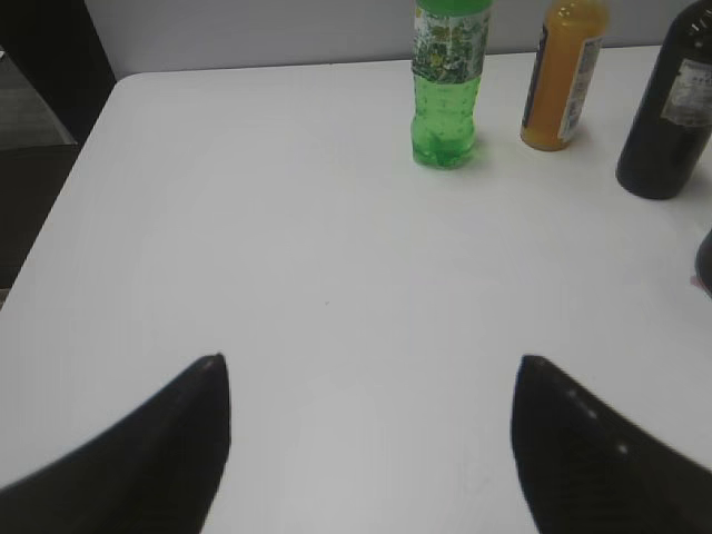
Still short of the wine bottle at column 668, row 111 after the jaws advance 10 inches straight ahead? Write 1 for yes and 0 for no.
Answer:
1
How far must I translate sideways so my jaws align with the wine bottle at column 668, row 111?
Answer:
Right by 23.2 centimetres.
